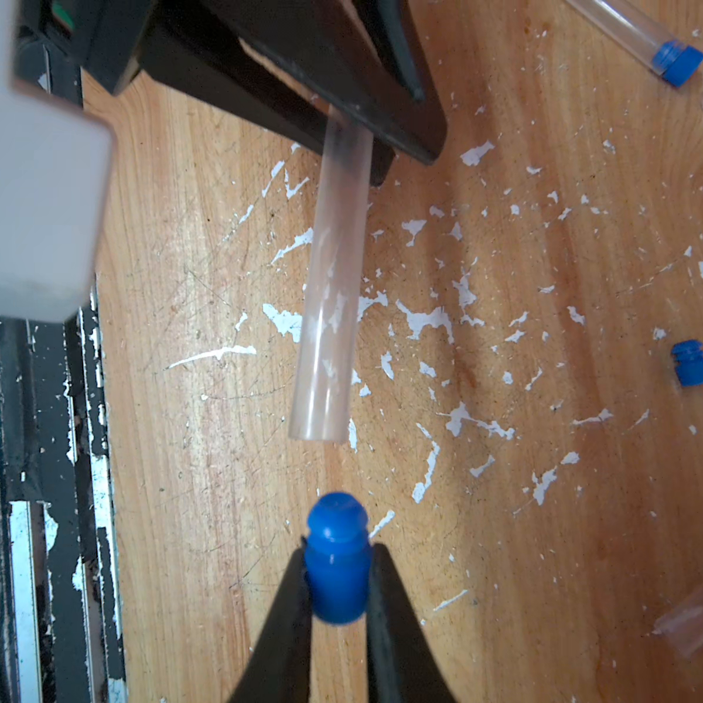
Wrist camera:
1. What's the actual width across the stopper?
0.6 inches
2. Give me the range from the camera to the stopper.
3.3 inches
